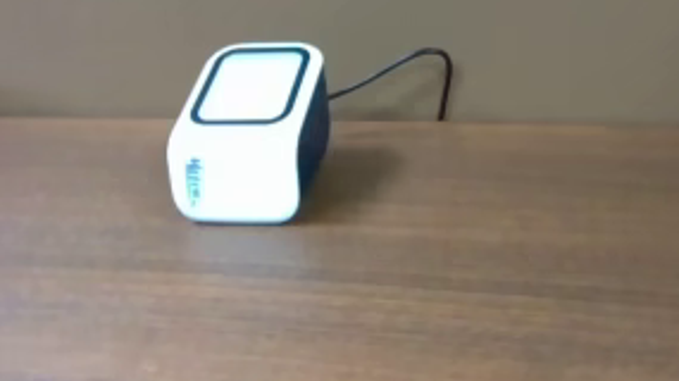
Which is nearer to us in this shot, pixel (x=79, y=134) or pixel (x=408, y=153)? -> Pixel (x=408, y=153).
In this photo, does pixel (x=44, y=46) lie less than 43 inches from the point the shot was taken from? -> Yes.
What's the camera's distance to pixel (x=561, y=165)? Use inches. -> 21.2 inches.
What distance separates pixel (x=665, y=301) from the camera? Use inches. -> 15.5 inches.
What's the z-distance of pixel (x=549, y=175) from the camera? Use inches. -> 20.9 inches.
